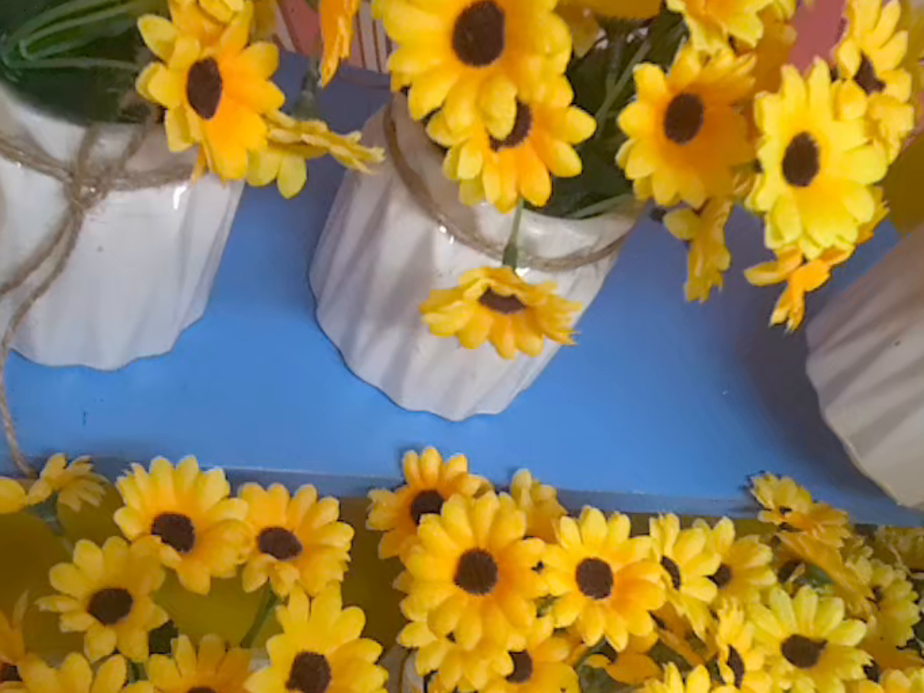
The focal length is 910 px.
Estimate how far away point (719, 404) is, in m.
0.362
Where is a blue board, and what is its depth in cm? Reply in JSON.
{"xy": [673, 405], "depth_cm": 35.3}
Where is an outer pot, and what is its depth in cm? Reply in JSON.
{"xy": [122, 298], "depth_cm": 24.9}
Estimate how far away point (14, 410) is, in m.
0.256
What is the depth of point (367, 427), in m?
0.296
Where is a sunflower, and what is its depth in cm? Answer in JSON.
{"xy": [817, 202], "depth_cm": 19.9}
